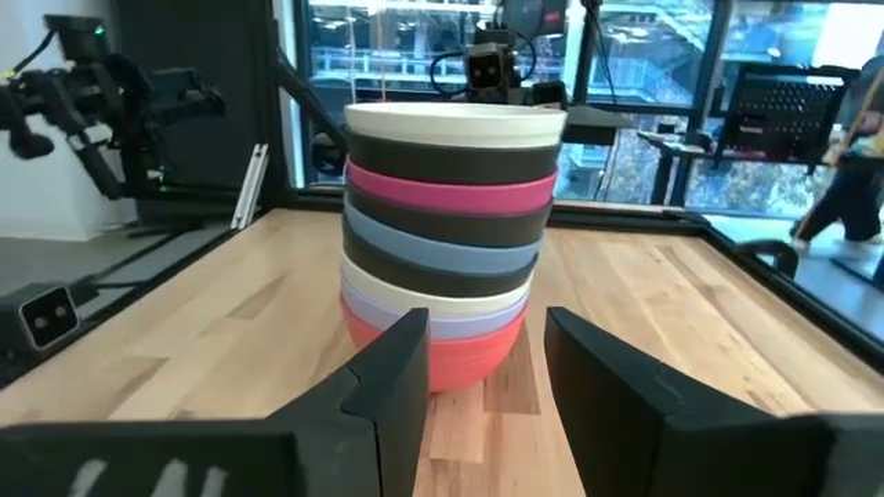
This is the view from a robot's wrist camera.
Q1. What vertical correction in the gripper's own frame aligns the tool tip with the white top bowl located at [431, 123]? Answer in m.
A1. up: 0.034 metres

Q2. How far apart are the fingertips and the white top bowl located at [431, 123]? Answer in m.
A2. roughly 0.162 metres

